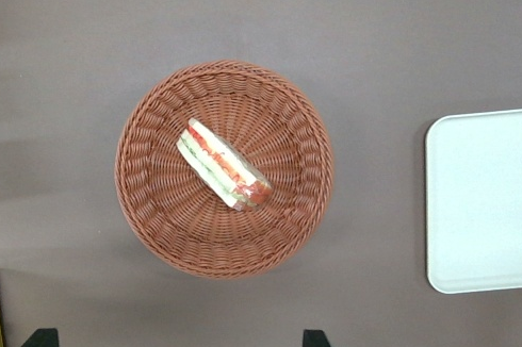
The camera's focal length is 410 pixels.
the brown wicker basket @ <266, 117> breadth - 29.2cm
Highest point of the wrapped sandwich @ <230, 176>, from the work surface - 12.6cm
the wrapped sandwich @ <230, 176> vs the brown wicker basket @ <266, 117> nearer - The wrapped sandwich
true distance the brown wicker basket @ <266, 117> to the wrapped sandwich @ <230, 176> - 13.6cm
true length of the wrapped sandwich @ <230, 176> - 13.8cm
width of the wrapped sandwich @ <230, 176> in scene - 5.4cm
